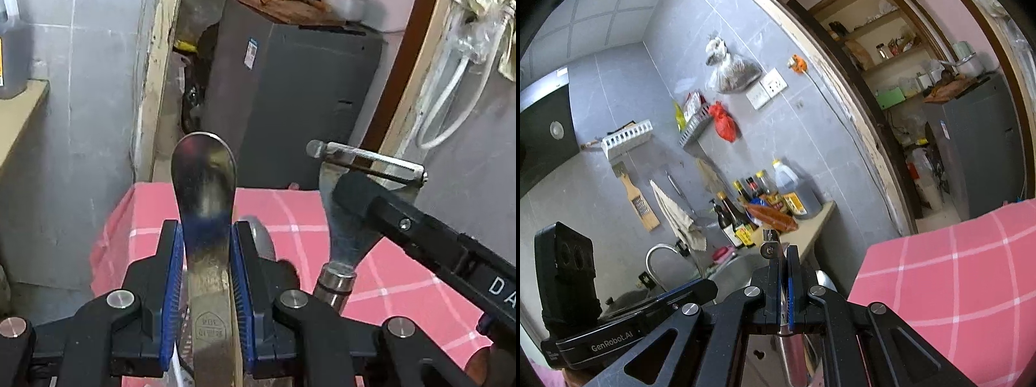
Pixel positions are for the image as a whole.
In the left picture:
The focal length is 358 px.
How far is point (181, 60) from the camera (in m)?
1.74
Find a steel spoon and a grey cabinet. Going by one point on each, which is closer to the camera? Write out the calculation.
Steel spoon: pixel (205, 178), depth ≈ 12.2 cm
Grey cabinet: pixel (292, 97), depth ≈ 122.2 cm
Comparison: 12.2 < 122.2
Closer to the camera: steel spoon
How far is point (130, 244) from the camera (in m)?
0.40
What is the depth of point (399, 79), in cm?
92.7
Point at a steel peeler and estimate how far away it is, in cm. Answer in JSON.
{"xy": [350, 218], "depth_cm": 15.3}
